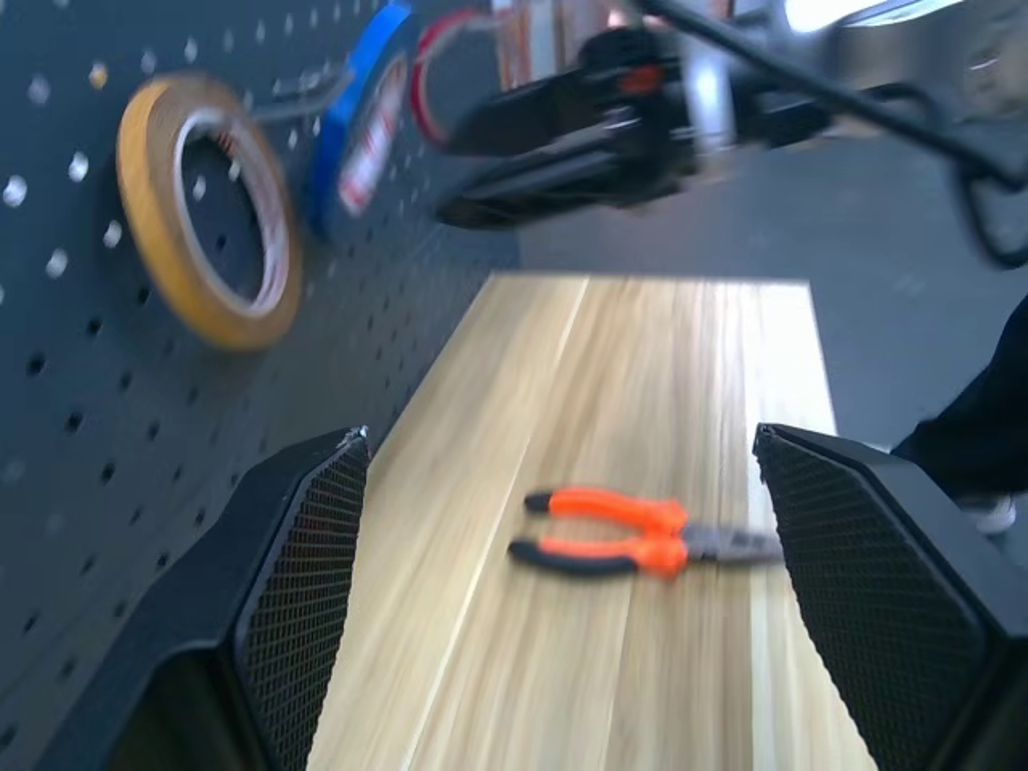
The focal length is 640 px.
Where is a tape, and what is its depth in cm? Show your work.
Position in the image: (177, 111)
Edges: (165, 79), (255, 348)
Apparent span = √((255 - 165)² + (348 - 79)²) = 284 px
Physical span ≈ 9.2 cm
Depth = focal length · physical span / apparent span = 640 · 9.2 / 284 = 20.7 cm
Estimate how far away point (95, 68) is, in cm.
19.6
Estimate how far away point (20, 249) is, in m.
0.180
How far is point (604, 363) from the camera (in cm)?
46.3
